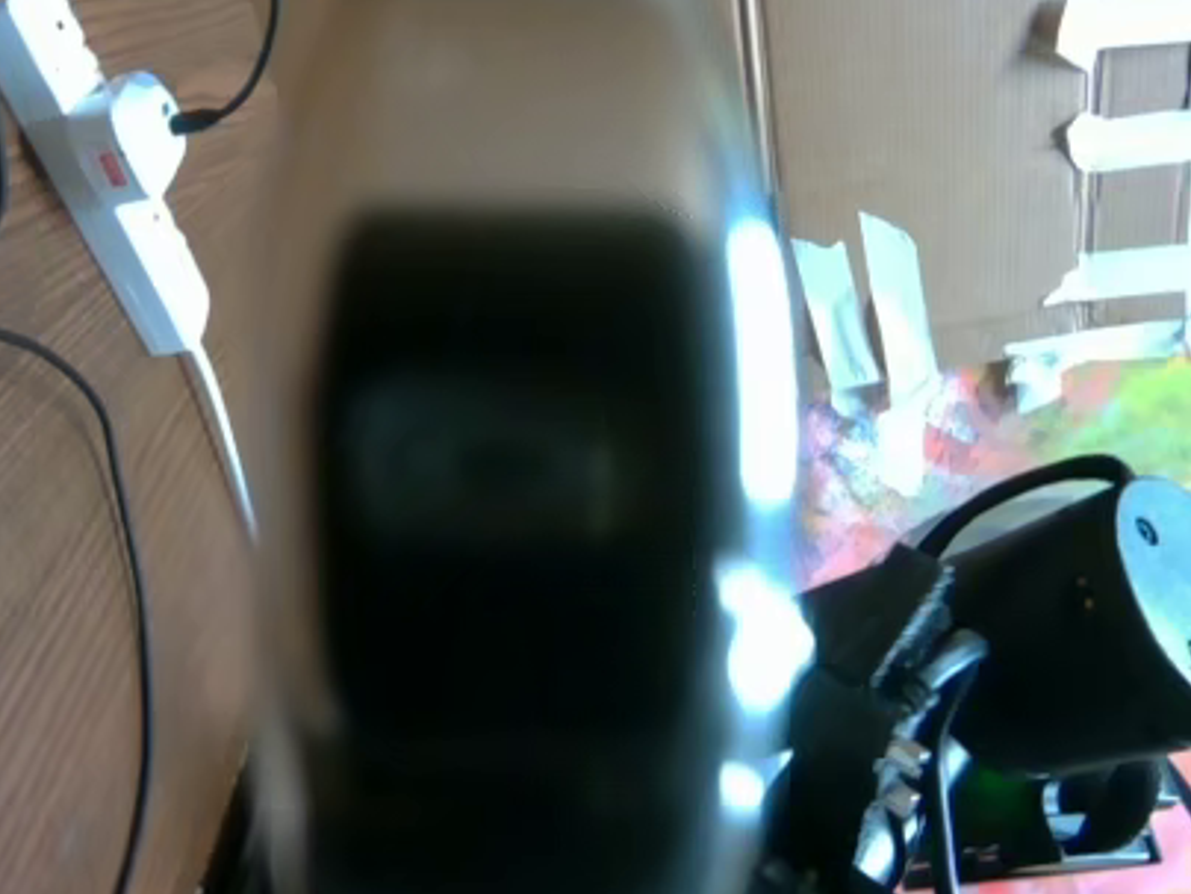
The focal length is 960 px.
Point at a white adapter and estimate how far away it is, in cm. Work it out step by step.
Position in the image: (89, 116)
Endpoints: (56, 185), (166, 122)
Size in pixels = √((166 - 56)² + (185 - 122)²) = 127 px
Real size ≈ 6.1 cm
Depth = focal length · real size / size in pixels = 960 · 6.1 / 127 = 46.1 cm
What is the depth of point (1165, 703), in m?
0.20
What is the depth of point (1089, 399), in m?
1.05
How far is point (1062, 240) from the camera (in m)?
0.97
